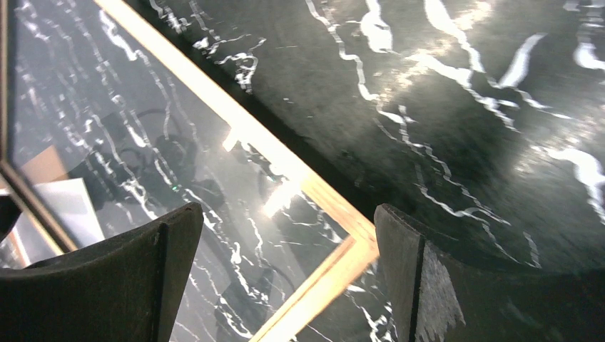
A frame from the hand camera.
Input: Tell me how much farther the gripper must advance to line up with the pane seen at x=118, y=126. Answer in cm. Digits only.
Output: 13.6
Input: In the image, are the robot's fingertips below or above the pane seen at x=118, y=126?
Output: below
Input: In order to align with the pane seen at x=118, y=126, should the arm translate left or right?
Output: left
